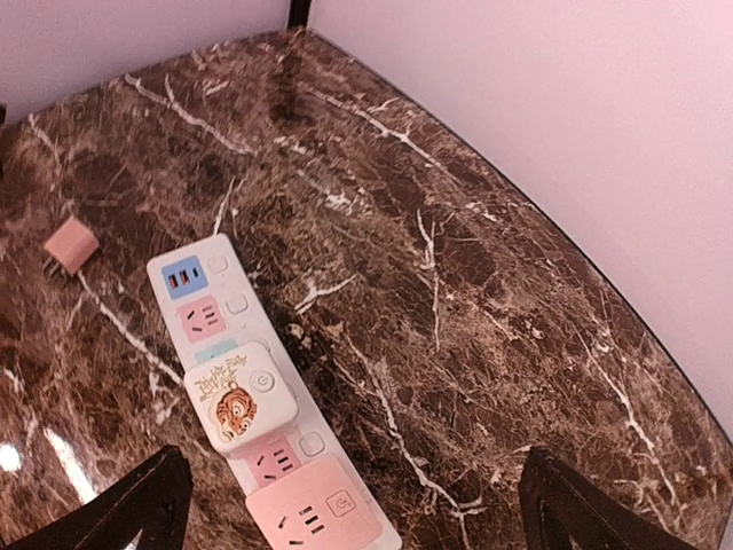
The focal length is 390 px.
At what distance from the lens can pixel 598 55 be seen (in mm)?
353

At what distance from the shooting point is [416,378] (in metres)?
0.34

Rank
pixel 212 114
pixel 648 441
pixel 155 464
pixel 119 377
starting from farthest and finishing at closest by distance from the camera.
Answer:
pixel 212 114
pixel 648 441
pixel 119 377
pixel 155 464

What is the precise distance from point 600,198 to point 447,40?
313mm

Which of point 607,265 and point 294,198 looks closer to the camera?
point 294,198

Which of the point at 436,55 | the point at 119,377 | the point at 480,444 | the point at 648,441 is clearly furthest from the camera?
the point at 436,55

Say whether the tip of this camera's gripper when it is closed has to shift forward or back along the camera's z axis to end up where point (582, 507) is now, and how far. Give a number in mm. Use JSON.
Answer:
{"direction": "back", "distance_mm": 31}

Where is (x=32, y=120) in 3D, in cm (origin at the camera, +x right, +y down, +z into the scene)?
(-46.0, -22.1, 39.7)

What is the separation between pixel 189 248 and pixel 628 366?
51.3 centimetres

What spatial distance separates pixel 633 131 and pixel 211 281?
0.49 meters

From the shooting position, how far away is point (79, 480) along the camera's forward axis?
0.743 feet

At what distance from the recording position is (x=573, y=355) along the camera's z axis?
0.39 m

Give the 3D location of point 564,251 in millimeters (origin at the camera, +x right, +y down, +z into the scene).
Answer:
(279, -33, 475)

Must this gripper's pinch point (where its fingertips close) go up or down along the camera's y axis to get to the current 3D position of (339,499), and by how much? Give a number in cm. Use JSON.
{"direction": "down", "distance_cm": 7.2}

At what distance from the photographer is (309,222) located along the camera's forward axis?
0.40 meters

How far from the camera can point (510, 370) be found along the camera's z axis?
36.5 centimetres

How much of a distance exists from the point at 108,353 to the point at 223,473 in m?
0.14

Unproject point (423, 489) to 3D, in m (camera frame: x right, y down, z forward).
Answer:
(0.056, 0.176, 0.289)

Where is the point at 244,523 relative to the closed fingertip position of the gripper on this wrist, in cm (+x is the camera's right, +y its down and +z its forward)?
(-8.4, 13.3, 15.3)

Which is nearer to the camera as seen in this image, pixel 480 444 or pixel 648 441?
pixel 480 444

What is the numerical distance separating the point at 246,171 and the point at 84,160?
20.9cm

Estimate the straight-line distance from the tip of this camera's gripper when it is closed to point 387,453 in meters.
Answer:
0.23

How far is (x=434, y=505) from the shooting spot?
0.928ft

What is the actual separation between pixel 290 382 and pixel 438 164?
0.35 m

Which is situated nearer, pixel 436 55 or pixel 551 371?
pixel 551 371

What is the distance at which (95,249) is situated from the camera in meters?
0.32

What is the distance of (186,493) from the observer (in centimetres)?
9.1
